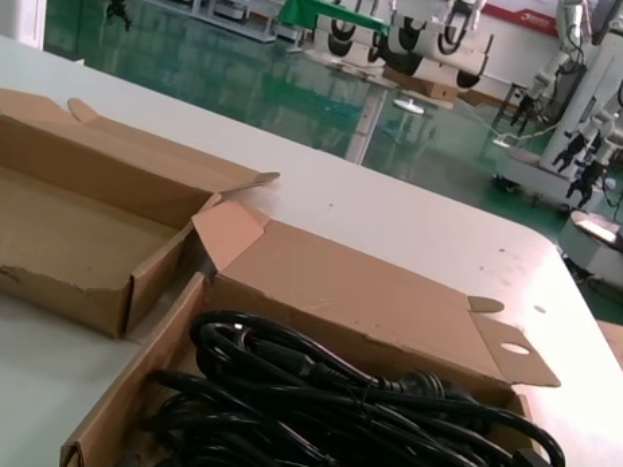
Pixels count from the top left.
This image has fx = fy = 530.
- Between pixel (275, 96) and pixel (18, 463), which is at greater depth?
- Pixel (275, 96)
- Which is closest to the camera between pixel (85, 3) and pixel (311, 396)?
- Pixel (311, 396)
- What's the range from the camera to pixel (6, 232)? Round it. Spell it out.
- Forty-three centimetres
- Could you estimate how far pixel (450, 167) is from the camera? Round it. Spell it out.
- Three hundred thirty-seven centimetres
